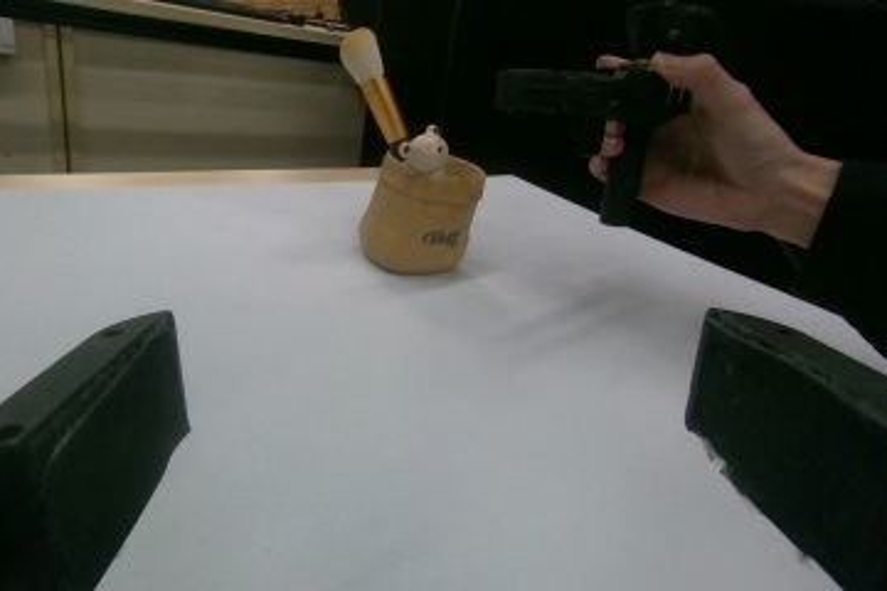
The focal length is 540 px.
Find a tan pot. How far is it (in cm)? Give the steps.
Pixel: (412, 230)
Endpoints: (370, 199), (469, 227)
Apparent size = sqrt((469 - 370)**2 + (227 - 199)**2) = 103 px
Physical size ~ 7.5 cm
Distance = focal length * physical size / apparent size = 540 * 7.5 / 103 = 39.3 cm
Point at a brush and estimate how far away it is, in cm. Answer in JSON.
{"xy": [358, 48], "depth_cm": 34.7}
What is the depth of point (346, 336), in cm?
30.3
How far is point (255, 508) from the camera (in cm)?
19.1
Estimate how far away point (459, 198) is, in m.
0.371
